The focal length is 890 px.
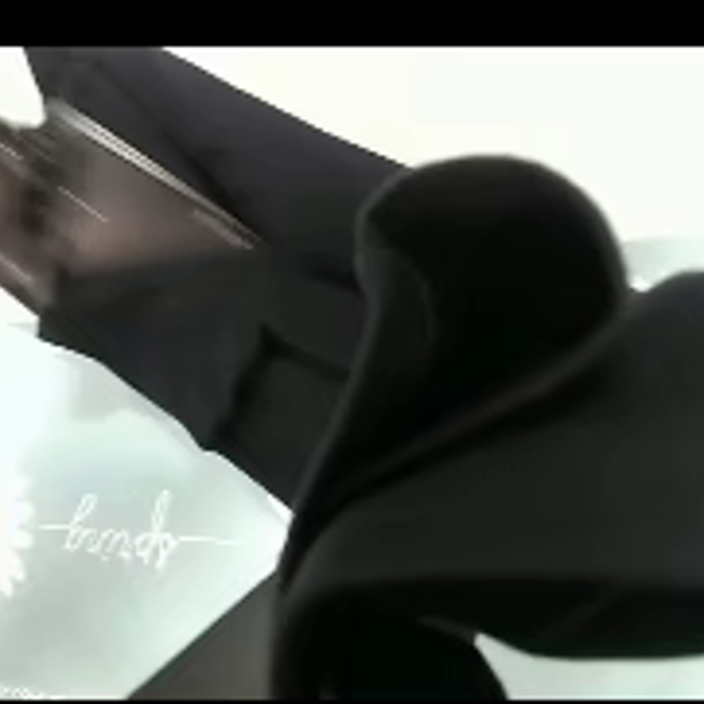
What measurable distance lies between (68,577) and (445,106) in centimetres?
36.9

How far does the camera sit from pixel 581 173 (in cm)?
38.6

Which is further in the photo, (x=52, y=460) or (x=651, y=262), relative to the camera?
(x=52, y=460)

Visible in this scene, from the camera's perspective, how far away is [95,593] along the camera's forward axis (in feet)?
1.786

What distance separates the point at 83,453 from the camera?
55.5cm

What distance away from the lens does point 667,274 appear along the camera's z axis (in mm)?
363

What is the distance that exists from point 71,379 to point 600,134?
1.156 feet

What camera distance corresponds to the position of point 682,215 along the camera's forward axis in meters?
0.363

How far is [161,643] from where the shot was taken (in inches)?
20.05

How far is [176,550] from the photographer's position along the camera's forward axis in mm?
505

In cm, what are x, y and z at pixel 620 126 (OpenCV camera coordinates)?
(10.8, -9.1, 37.9)

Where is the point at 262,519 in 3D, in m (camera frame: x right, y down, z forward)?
(-0.048, 0.090, 0.471)

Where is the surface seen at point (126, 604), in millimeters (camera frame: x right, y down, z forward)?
(-138, 154, 528)

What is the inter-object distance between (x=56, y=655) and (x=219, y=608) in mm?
153

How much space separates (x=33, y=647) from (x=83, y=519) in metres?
0.104

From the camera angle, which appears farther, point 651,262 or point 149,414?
point 149,414

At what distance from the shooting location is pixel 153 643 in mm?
512

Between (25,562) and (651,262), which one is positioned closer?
(651,262)

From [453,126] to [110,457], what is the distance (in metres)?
0.284

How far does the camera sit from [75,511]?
558 mm

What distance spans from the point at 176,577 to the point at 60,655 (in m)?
0.125
